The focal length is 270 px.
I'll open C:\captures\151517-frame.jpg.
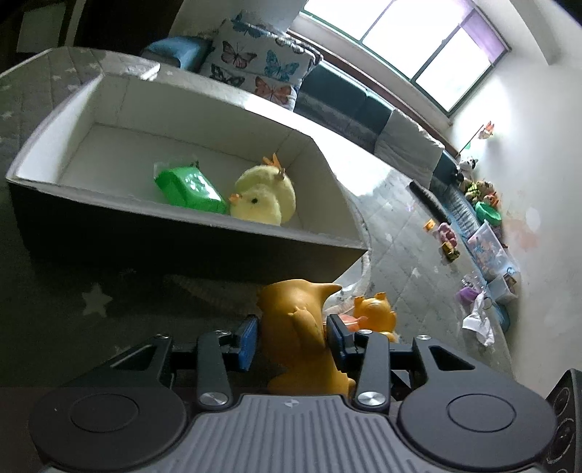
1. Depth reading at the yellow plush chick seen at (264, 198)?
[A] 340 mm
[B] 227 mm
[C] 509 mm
B
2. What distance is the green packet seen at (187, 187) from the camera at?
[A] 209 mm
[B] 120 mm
A
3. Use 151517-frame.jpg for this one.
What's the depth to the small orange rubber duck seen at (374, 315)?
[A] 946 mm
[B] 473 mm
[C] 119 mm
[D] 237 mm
D
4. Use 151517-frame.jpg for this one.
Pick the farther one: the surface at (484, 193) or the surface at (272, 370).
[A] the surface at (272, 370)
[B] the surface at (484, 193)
B
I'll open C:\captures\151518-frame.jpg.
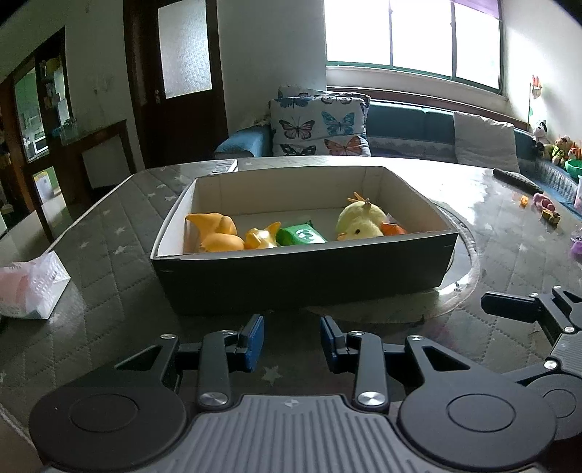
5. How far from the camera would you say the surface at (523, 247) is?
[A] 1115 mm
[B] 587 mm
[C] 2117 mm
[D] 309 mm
D
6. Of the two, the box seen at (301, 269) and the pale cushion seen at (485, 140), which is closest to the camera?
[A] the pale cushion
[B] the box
B
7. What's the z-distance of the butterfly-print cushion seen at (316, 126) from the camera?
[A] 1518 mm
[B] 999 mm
A
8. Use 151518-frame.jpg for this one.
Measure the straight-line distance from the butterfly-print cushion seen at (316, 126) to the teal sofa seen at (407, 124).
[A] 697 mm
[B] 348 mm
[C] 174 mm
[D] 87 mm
A
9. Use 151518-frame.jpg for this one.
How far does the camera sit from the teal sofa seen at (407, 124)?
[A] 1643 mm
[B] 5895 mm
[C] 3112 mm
A
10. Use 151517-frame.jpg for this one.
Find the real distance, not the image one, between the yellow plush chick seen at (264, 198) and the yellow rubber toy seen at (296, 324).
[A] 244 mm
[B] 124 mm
B
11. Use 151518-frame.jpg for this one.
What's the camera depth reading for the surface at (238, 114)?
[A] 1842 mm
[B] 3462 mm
A
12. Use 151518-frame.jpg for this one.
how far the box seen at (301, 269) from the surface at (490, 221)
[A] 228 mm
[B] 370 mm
B
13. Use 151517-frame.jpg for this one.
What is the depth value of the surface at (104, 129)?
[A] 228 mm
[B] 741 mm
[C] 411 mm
A
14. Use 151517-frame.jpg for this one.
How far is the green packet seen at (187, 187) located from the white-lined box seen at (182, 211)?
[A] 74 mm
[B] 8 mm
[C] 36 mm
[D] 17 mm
A
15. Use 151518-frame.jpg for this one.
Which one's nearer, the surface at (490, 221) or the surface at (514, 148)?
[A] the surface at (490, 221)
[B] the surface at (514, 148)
A
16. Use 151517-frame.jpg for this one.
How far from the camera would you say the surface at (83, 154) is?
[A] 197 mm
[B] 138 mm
A
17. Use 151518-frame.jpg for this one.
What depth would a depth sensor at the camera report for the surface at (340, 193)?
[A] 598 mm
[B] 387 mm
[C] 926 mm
B
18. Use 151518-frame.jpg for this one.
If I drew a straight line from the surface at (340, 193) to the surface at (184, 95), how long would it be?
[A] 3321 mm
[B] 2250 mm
B
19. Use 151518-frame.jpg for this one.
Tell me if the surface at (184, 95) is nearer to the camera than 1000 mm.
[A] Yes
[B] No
B
